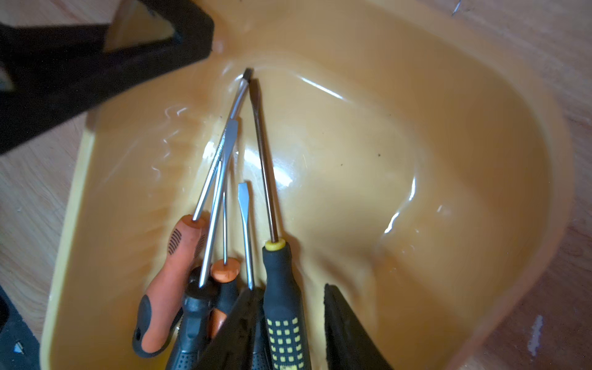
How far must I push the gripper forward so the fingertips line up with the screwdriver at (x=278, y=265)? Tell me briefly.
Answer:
The approach-axis offset between the TCP and the screwdriver at (x=278, y=265) is 0.031 m.
